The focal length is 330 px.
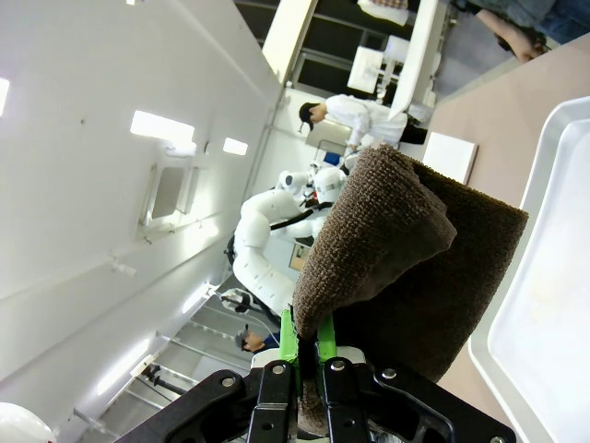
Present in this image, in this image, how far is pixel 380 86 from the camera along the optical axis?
4.59 meters

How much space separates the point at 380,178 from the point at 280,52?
6.07m

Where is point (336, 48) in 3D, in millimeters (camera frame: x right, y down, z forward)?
(763, -3345, 5642)

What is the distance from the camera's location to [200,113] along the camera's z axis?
3.27 metres

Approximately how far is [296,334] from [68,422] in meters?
3.25

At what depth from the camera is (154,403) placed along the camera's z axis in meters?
2.88

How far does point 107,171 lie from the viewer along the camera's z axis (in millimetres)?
2139

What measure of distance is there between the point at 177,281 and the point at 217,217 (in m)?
1.14

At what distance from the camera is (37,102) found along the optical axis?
4.334 ft

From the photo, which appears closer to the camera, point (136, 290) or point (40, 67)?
point (40, 67)

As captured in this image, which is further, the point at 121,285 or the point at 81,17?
the point at 121,285

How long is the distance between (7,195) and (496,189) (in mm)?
2021

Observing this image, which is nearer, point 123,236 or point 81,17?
point 81,17

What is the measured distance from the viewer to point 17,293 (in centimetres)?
148.7

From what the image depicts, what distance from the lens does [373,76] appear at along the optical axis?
453.8 cm

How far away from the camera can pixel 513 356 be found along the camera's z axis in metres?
0.33

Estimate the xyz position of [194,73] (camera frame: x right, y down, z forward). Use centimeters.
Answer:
(-94.6, -145.4, 284.5)

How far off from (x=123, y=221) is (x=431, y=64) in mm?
2504

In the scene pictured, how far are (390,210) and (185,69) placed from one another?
3.11 m

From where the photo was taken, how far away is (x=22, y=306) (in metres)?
1.54

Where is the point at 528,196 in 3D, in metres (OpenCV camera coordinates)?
(0.307, -0.043, 0.367)

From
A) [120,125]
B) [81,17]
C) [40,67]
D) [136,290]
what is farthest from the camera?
[136,290]

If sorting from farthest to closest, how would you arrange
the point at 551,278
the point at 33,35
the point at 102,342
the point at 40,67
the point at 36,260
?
1. the point at 102,342
2. the point at 36,260
3. the point at 40,67
4. the point at 33,35
5. the point at 551,278
